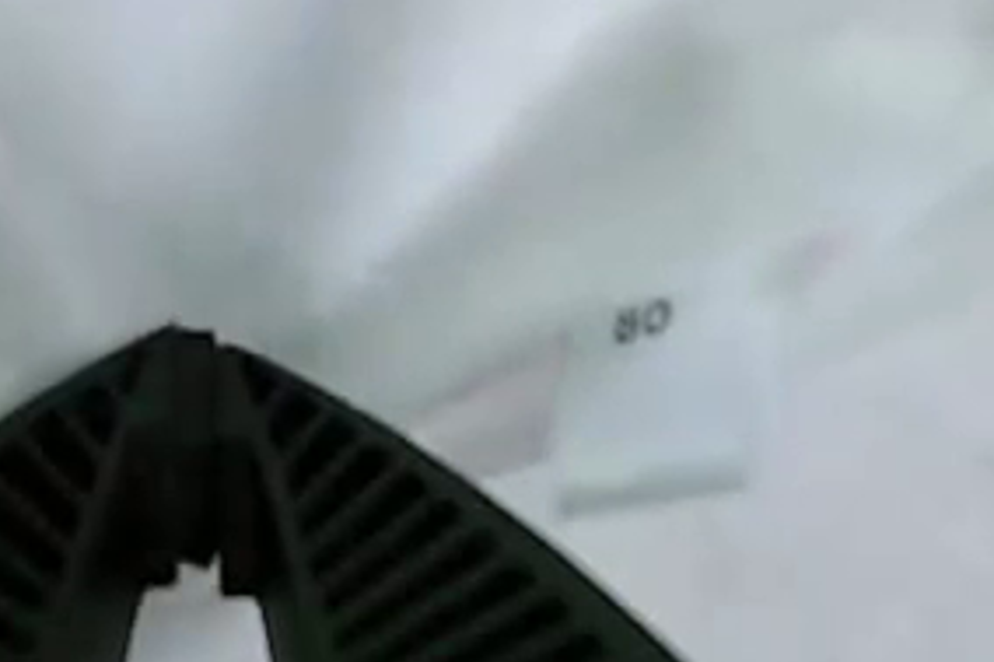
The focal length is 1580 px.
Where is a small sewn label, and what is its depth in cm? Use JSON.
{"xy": [670, 376], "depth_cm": 14.3}
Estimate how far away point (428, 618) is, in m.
0.105
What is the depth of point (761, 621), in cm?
14.0
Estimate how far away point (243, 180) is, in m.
0.136
